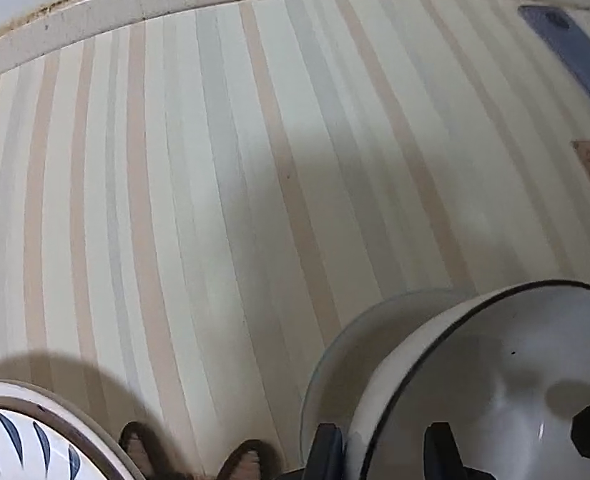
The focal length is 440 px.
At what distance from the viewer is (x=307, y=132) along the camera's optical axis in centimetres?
28.6

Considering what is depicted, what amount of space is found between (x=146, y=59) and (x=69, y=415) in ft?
0.857

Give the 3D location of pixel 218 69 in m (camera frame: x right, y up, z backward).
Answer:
(-0.061, 0.128, -0.310)

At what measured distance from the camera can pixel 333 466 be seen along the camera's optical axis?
0.095 metres

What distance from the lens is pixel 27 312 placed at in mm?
233

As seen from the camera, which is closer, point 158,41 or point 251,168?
point 251,168

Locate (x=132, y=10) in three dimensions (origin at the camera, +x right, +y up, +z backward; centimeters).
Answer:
(-14.5, 19.8, -32.2)

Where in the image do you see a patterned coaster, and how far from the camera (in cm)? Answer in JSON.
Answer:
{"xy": [206, 479], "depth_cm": 19.9}

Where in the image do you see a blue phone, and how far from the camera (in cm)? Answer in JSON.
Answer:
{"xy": [581, 56], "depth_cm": 34.5}

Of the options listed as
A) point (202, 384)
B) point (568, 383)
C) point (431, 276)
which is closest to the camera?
point (568, 383)

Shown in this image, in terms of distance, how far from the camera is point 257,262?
248mm

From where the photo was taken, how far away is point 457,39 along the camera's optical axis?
33.8 cm

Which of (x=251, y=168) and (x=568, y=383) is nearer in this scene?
(x=568, y=383)

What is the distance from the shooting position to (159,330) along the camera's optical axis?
0.758ft

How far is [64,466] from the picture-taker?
0.569 ft

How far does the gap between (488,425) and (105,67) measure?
35.4cm

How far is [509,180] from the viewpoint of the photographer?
278 millimetres

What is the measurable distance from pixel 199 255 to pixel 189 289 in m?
0.021

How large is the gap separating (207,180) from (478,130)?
191 mm
